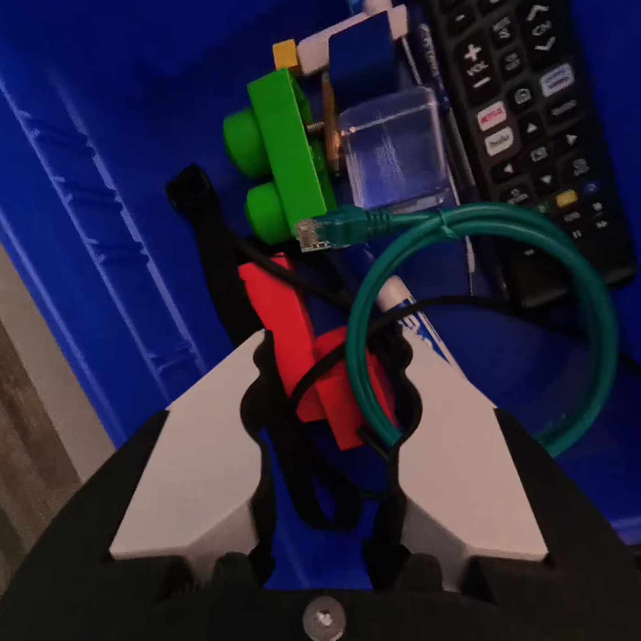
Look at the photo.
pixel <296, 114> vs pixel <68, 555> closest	pixel <68, 555>
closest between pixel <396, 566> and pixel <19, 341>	pixel <396, 566>
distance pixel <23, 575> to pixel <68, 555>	0.6 centimeters
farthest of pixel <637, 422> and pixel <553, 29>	pixel <637, 422>
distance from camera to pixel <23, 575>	5.7 centimeters
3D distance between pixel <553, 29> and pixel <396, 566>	22.9 centimeters
